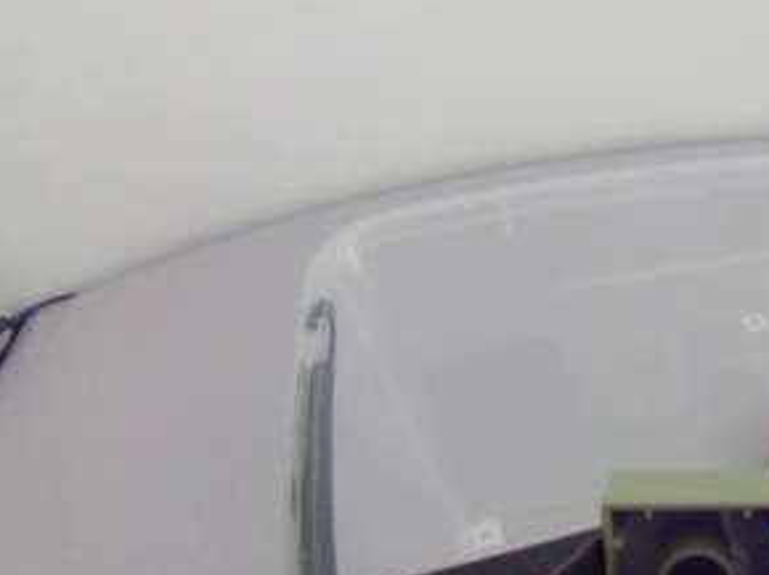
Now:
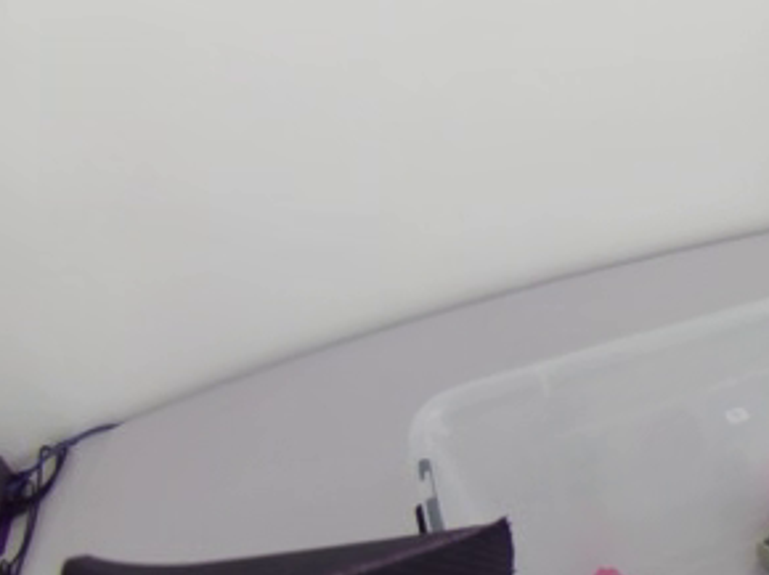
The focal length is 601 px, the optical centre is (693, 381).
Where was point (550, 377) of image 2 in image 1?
[512, 207]
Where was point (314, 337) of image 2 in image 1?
[286, 202]
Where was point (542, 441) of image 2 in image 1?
[494, 298]
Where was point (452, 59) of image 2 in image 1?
out of view
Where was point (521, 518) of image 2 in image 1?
[460, 405]
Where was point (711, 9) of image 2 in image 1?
out of view
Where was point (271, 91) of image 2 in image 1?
out of view
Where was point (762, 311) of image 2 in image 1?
out of view
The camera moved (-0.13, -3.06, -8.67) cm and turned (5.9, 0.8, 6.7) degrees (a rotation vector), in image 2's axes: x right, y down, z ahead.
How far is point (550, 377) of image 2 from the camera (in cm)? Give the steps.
Same point in image 1: (512, 207)
Lens distortion: too large to triangulate
Depth ≈ 28.8 cm
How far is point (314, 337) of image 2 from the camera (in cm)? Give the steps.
Same point in image 1: (286, 202)
Lens distortion: too large to triangulate
Depth ≈ 56.2 cm
